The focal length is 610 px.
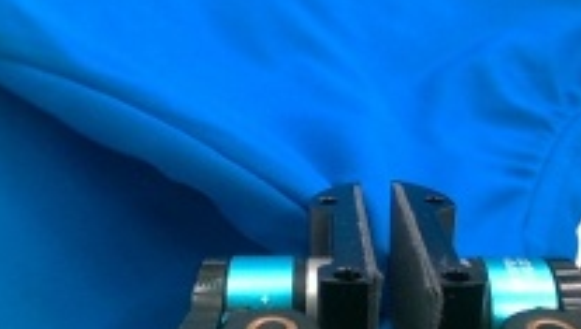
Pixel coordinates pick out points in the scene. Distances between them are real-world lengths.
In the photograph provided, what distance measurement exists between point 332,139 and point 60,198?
0.074 meters

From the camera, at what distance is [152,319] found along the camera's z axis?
141mm

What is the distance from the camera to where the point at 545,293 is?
8.2 cm

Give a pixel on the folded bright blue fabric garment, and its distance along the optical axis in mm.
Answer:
(192, 49), 183 mm

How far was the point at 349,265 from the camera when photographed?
3.27 inches

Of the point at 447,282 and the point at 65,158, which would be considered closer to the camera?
the point at 447,282

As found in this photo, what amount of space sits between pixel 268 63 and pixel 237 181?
0.198 ft

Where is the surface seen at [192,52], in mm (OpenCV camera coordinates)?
(-28, -32, 182)

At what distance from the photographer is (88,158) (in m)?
0.164

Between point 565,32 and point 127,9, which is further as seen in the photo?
point 565,32

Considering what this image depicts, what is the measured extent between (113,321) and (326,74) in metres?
0.097

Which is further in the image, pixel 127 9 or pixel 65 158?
pixel 127 9

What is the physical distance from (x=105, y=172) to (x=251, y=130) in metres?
0.041

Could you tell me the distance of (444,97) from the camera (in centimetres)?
20.3

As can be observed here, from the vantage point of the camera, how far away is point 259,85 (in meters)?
0.183

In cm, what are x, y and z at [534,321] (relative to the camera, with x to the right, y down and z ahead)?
(3.1, 2.0, 7.3)

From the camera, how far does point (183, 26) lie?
186 mm

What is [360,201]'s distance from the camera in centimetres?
11.2
